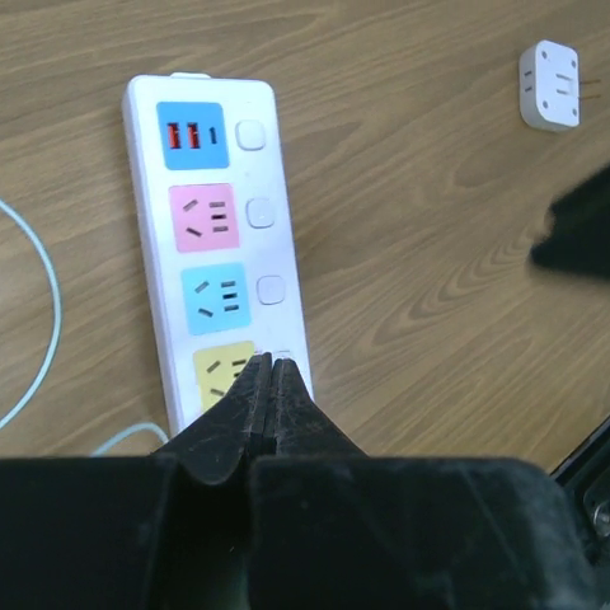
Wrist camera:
Width of the socket at [215, 289] please. A rough figure will do.
Answer: 3 centimetres
When you look at this photo, can you tell me which of the two, the socket at [215, 289] or the white plug at [548, 64], is positioned farther away from the camera that took it?
Answer: The white plug
Distance of the long white power strip at [203, 140] from the lens? A rough figure will do.
Answer: 25 centimetres
